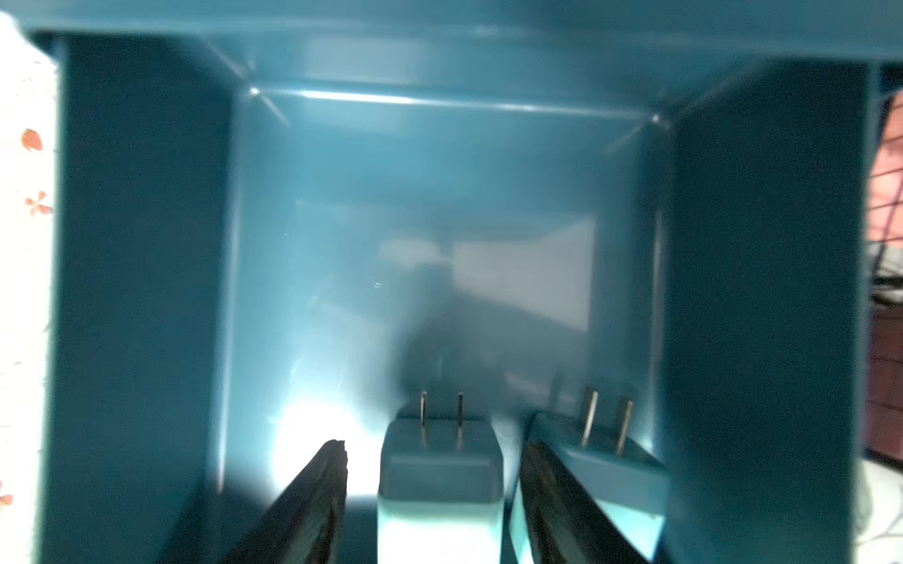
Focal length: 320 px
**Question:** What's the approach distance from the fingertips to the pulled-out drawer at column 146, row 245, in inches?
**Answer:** Roughly 1.0 in.

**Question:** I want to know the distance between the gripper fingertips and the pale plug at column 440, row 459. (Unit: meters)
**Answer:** approx 0.007 m

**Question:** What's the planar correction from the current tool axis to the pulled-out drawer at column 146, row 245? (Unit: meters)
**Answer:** In the gripper frame, pointing the fingers straight at the pulled-out drawer at column 146, row 245 calls for a shift of 0.089 m left and 0.053 m up.

